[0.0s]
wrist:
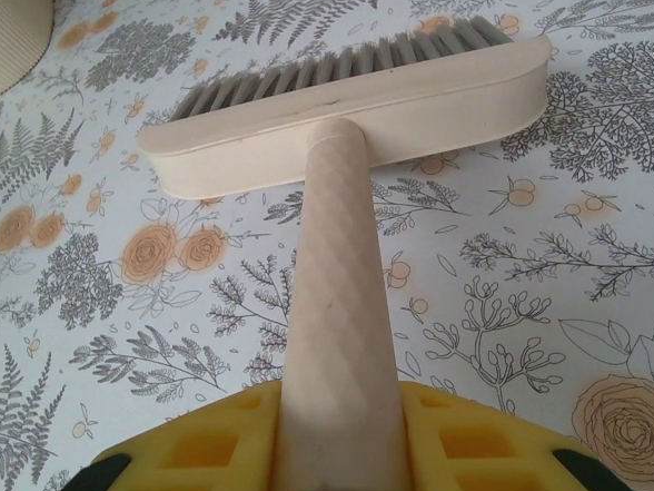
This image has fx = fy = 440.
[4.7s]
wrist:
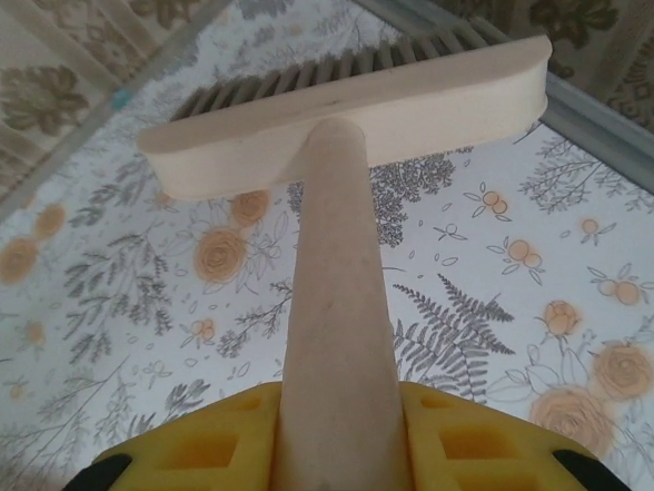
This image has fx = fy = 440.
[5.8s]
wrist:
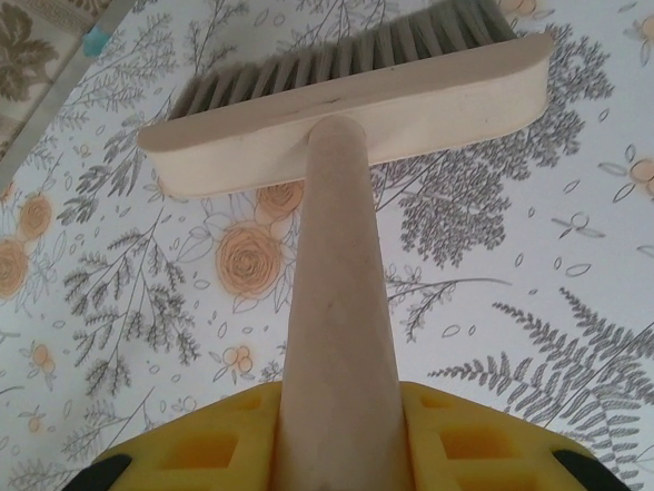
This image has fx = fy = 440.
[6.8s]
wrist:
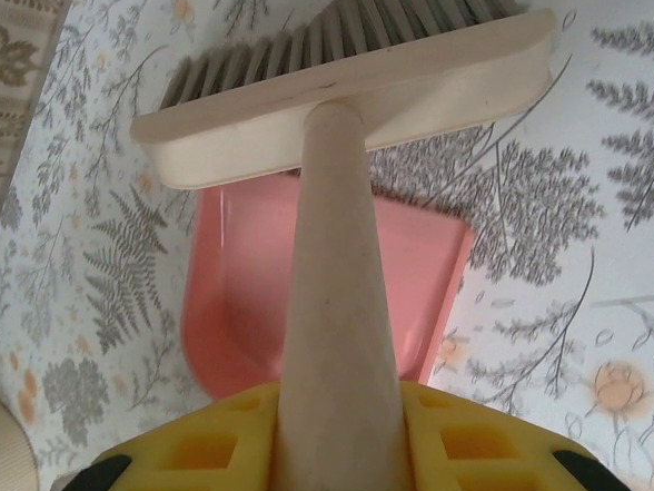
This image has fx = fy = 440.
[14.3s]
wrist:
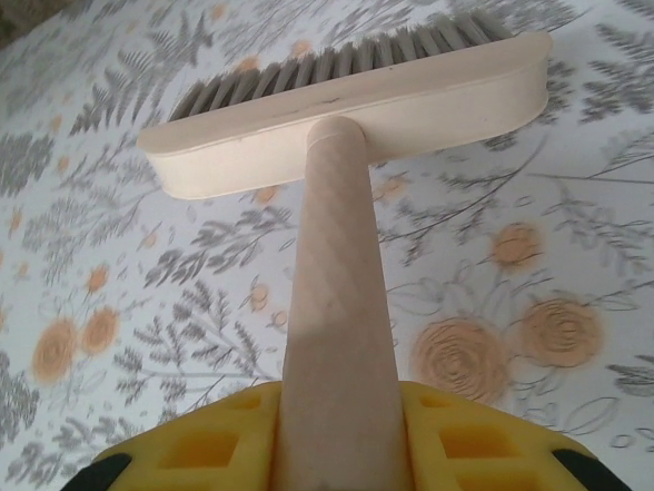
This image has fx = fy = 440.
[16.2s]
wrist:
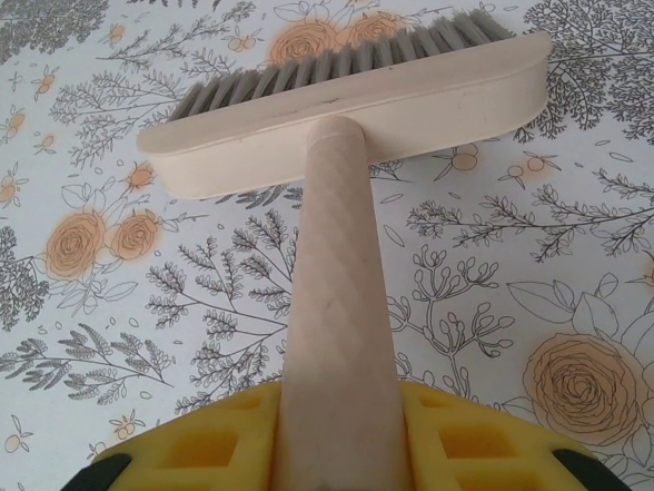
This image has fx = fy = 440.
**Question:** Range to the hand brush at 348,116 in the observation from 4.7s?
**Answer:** 0.144m

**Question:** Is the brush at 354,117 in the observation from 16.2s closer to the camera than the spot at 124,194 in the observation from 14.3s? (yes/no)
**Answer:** yes

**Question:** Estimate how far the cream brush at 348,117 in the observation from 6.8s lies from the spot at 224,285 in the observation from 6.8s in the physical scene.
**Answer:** 0.167m

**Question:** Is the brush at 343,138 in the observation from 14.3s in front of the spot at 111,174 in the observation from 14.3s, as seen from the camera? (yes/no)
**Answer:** yes

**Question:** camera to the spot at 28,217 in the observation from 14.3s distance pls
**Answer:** 0.361m

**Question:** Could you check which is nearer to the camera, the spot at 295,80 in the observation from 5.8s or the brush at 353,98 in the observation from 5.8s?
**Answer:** the brush at 353,98 in the observation from 5.8s

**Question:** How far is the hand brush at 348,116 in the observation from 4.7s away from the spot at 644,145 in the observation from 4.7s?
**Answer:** 0.225m

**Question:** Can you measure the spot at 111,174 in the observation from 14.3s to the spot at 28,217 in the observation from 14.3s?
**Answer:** 0.095m

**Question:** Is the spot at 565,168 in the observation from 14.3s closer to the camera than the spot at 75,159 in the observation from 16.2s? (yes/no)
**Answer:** yes

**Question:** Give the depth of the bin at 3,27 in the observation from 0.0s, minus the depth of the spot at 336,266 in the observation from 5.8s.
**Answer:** 0.326m

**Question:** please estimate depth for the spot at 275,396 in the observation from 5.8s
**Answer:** 0.085m

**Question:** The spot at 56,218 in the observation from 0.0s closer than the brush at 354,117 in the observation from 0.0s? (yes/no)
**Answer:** no

